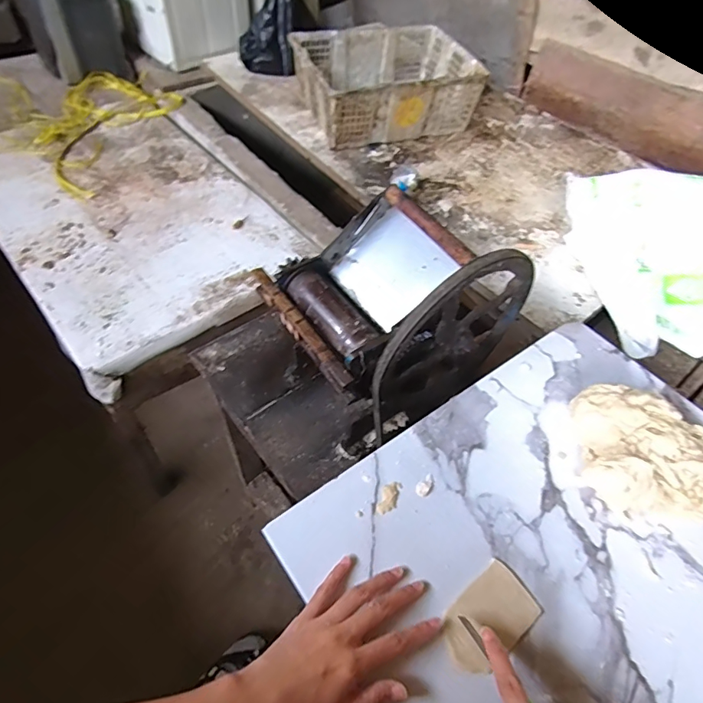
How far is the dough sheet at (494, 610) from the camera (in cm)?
39.9
